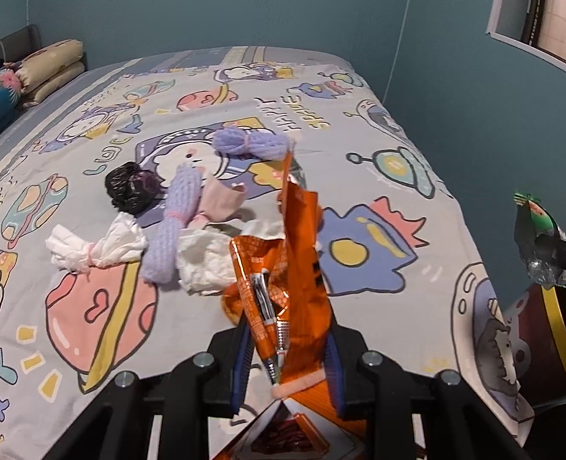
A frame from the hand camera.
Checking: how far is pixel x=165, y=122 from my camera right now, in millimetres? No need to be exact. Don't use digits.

five hundred five millimetres

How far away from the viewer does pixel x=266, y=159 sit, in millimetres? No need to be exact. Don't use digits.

four hundred eight millimetres

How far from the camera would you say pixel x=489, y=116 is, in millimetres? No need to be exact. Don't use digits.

six hundred twelve millimetres

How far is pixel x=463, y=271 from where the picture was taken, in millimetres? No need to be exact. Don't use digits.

two hundred eighty-six millimetres

